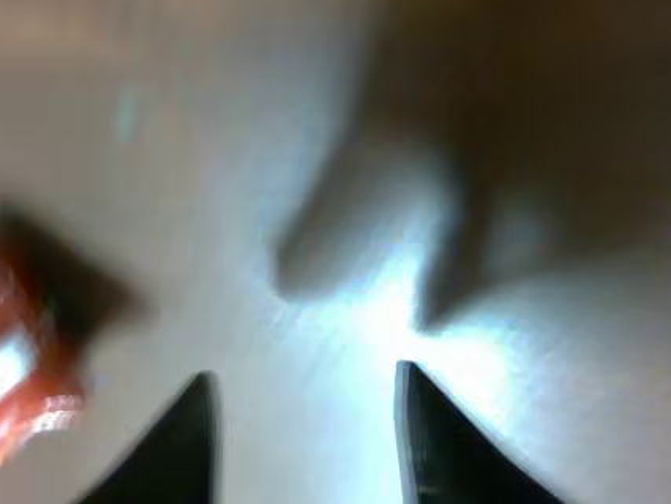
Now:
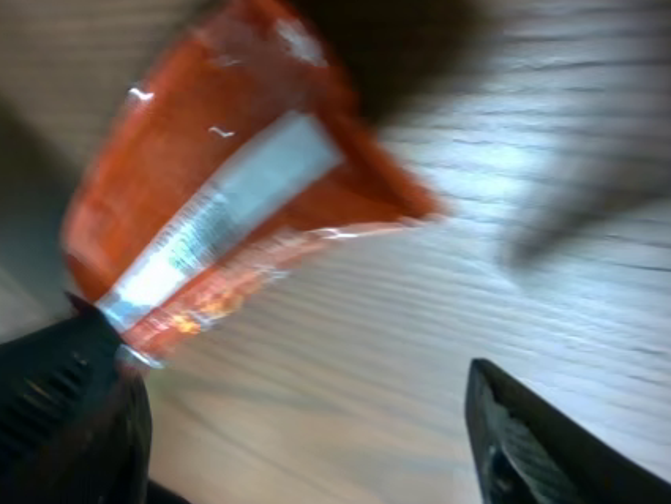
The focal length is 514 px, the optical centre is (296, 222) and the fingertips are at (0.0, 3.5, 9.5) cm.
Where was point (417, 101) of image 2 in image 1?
[103, 331]
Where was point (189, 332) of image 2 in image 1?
out of view
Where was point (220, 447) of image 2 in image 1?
out of view
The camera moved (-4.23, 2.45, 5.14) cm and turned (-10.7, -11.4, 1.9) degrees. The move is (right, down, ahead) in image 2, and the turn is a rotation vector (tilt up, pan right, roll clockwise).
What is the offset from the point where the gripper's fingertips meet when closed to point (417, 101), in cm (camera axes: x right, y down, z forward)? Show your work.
In image 1: (103, 331)
Lens distortion: small
Corrected for the turn = (103, 331) rotated by (10.7, 11.4, -1.9) degrees = (218, 234)
Parallax in x = 218 - 417 = -199 px
Pixels from centre = 218 - 296 = -78 px
Depth = (focal length * move right - pixels from centre * move ahead) / parallax = (514 * (-4.23) - (-78) * 5.14) / (-199) = (-2174.22 - (-400.92)) / (-199) = -1773.3 / (-199) = 8.9 cm
Right of the camera = (x - centre x) * depth / focal length = (417 - 296) * 8.9 / 514 = 2.1 cm
Down from the camera = (y - centre y) * depth / focal length = (101 - 222) * 8.9 / 514 = -2.1 cm
Offset = (right, down, depth) - fingertips = (2.1, -2.1, 8.9) - (0.0, 3.5, 9.5) = (2.1, -5.6, -0.6) cm
Between the fingers? no
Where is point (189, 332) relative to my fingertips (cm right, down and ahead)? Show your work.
In image 1: out of view, so can't triangulate
Depth by eye: about 14.2 cm
Right of the camera = (x - centre x) * depth / focal length = (189 - 296) * 14.2 / 514 = -3.0 cm
Down from the camera = (y - centre y) * depth / focal length = (332 - 222) * 14.2 / 514 = 3.0 cm
Offset = (right, down, depth) - fingertips = (-3.0, 3.0, 14.2) - (0.0, 3.5, 9.5) = (-3.0, -0.5, 4.7) cm
Between the fingers? no
